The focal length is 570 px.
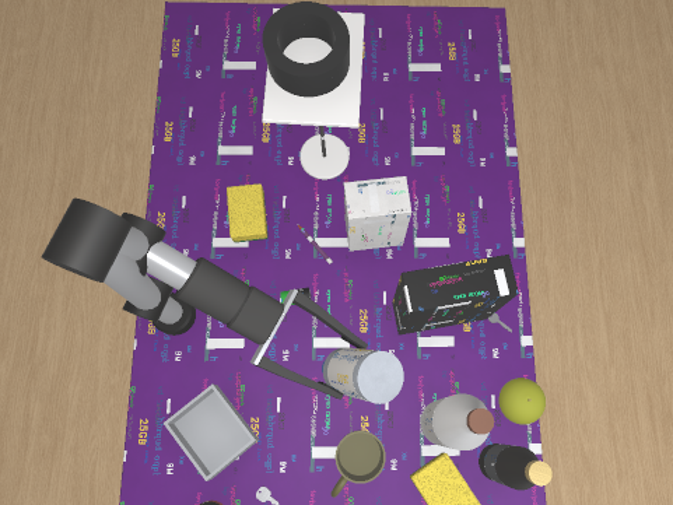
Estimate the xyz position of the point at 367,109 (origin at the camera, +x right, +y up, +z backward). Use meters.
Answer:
(0.061, 0.276, -1.118)

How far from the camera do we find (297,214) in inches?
41.65

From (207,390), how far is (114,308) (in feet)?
3.30

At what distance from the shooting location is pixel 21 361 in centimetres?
177.6

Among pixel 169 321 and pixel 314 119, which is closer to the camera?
pixel 314 119

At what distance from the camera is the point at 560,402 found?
1.69 m

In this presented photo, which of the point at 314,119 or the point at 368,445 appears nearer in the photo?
the point at 314,119

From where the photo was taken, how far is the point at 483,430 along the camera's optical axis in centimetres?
65.1

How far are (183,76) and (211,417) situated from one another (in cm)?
65.1

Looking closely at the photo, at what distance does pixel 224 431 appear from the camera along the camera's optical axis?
946 millimetres

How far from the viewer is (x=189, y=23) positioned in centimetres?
118.3

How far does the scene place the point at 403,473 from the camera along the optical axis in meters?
0.92

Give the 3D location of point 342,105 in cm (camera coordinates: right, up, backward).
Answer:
(0.9, 20.2, -79.8)

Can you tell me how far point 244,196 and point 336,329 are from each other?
14.57 inches

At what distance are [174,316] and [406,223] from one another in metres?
0.41

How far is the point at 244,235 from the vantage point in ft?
3.33
